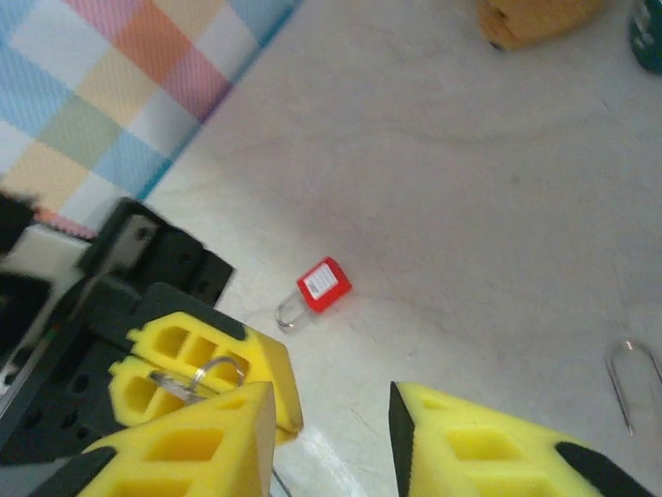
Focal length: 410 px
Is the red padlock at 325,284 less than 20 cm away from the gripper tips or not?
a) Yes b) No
b
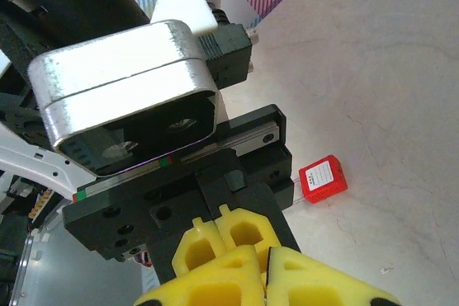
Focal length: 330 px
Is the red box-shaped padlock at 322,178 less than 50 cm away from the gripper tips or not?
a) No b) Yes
b
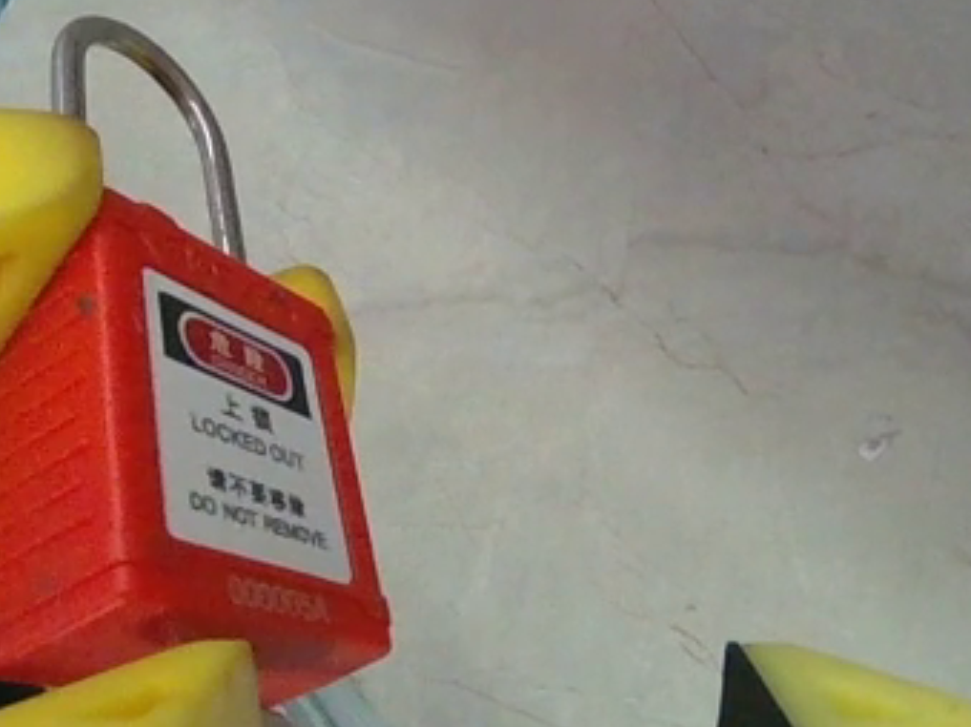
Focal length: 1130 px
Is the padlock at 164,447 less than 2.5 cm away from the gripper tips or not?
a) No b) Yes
a
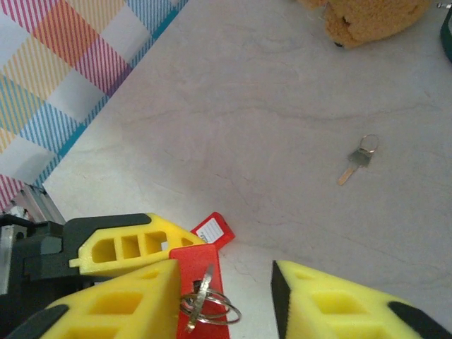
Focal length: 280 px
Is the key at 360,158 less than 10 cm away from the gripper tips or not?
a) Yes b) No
b
